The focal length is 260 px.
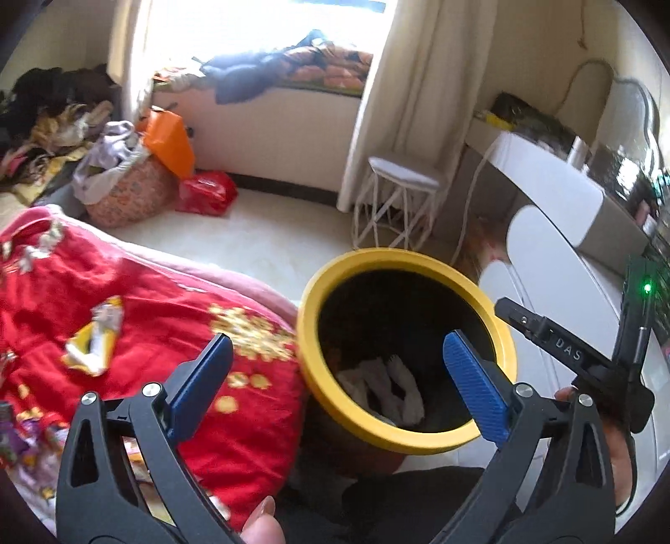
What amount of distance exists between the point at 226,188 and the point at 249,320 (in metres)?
1.27

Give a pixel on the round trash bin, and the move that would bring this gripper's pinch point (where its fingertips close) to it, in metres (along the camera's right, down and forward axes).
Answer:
(408, 437), offset (0.060, 0.105, 0.041)

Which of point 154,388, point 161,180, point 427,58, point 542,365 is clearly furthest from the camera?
point 161,180

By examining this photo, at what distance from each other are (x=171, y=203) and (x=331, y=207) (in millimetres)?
966

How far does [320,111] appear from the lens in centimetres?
113.4

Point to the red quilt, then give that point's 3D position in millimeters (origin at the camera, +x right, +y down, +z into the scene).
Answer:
(138,309), at (-217, 48, 223)

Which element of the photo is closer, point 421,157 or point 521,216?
point 521,216

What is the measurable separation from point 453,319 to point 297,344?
0.24m

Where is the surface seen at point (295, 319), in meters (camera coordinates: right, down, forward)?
(-0.049, 0.067, 0.318)

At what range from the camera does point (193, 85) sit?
105.8cm

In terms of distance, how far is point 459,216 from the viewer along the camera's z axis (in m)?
1.28

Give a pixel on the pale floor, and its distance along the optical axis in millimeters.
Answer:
(268, 238), 1186 millimeters

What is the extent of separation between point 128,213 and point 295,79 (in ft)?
3.60

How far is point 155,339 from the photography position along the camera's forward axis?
210 mm

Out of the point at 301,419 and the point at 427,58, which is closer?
the point at 301,419

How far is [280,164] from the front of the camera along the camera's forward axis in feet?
4.49

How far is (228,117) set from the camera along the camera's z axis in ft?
3.91

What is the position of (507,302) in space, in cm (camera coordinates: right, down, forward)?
(14.7, 3.1, 18.4)

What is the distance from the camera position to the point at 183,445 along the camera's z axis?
143mm

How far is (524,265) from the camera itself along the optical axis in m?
0.53

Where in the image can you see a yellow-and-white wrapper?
(94, 337)
